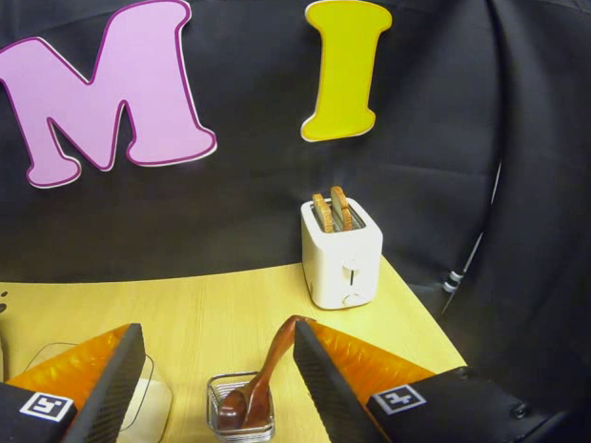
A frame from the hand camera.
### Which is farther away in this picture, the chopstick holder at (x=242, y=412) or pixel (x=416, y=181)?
Probably pixel (x=416, y=181).

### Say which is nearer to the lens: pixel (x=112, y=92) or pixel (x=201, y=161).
The closer one is pixel (x=112, y=92).

